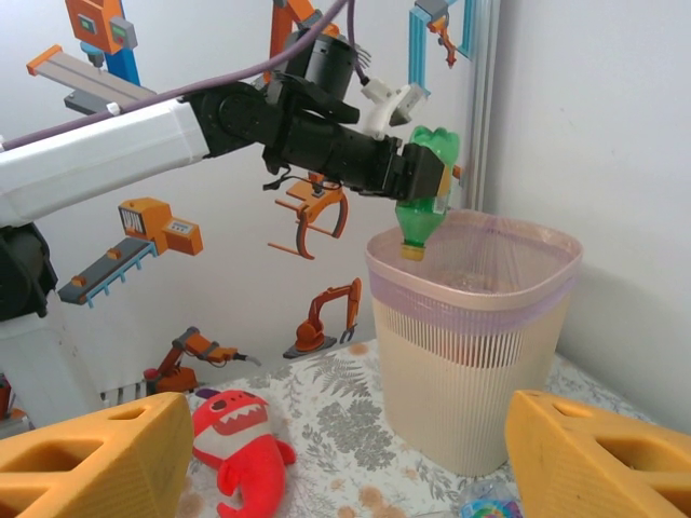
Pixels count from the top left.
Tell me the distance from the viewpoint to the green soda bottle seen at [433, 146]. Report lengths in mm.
Somewhere near 496 millimeters.

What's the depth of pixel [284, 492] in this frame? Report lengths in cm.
It's about 55.1 centimeters away.

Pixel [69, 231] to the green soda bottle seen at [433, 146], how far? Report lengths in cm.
Best guess: 57.7 centimeters.

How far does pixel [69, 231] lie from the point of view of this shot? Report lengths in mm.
Roughly 672 millimeters from the viewpoint.

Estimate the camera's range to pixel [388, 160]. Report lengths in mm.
It's roughly 443 millimeters from the lens.

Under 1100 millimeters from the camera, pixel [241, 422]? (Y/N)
Y

